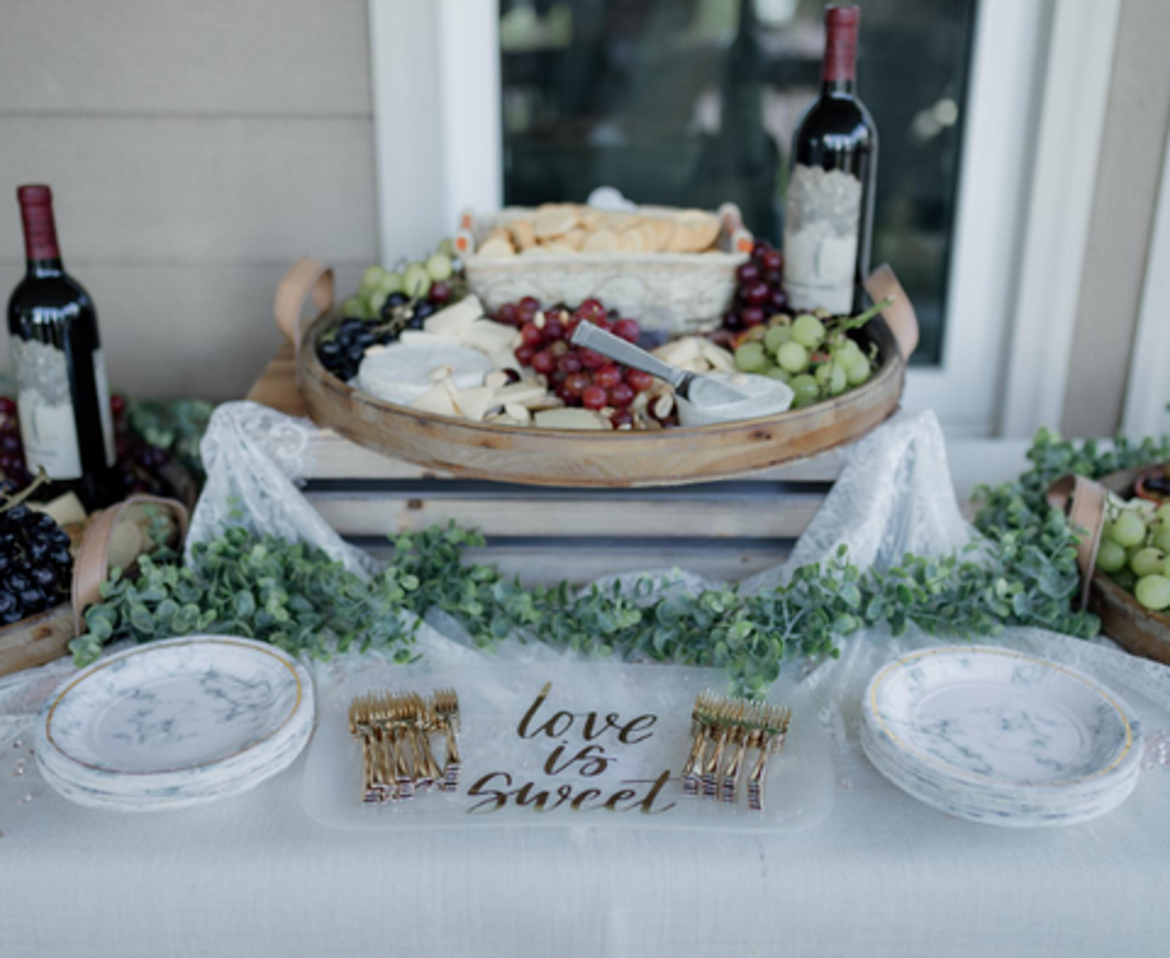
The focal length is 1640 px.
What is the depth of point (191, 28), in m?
1.656
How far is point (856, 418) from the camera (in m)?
1.315
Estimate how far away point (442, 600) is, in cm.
126.9
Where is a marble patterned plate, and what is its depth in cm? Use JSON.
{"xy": [1000, 720], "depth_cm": 114.5}
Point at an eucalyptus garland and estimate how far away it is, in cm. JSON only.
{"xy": [617, 617], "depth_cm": 123.5}
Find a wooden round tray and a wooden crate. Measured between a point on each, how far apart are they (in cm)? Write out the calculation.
Wooden round tray: pixel (588, 447), depth ~ 123.4 cm
Wooden crate: pixel (561, 515), depth ~ 132.4 cm
Offset across the image ~ 5.7 cm
Depth offset = 132.4 - 123.4 = 9.0 cm
Distance = sqrt(offset across the image**2 + depth offset**2) = sqrt(5.7**2 + 9.0**2) = 10.7 cm
